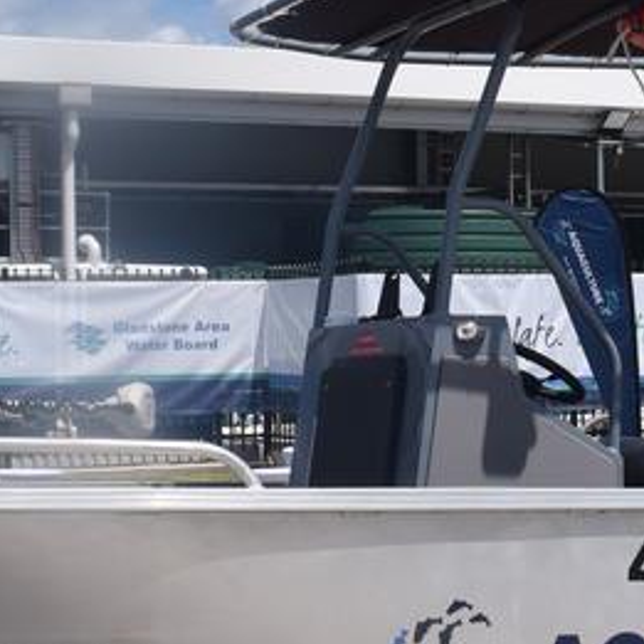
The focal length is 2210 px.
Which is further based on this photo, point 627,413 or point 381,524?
point 627,413

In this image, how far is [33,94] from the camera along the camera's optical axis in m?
30.1

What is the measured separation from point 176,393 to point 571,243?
15276 millimetres

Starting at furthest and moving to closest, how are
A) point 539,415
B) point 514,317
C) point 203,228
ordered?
point 203,228 → point 514,317 → point 539,415

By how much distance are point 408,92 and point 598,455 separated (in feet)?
81.4

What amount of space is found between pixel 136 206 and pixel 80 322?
1641 cm

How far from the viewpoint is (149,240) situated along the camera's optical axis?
131ft

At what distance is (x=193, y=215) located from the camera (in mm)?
40358

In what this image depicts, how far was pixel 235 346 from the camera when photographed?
913 inches

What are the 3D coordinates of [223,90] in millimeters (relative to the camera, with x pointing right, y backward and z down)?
(-1355, -30687, -3200)

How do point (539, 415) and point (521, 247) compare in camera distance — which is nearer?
point (539, 415)

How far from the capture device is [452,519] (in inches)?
171

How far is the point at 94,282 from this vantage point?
2308cm

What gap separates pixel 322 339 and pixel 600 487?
1.20 metres

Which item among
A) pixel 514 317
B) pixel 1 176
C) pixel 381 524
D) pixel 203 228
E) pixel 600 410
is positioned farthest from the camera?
pixel 203 228

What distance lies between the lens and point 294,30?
6553mm

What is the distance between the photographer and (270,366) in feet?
76.5

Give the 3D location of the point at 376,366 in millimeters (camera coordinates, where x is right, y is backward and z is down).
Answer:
(135, -5512, 110)

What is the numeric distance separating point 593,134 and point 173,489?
28.5 meters

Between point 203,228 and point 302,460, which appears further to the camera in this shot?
point 203,228

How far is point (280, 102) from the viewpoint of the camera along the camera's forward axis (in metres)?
31.4

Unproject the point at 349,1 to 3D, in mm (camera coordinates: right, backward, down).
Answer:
(76, -6135, -888)

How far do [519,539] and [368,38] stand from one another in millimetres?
2444
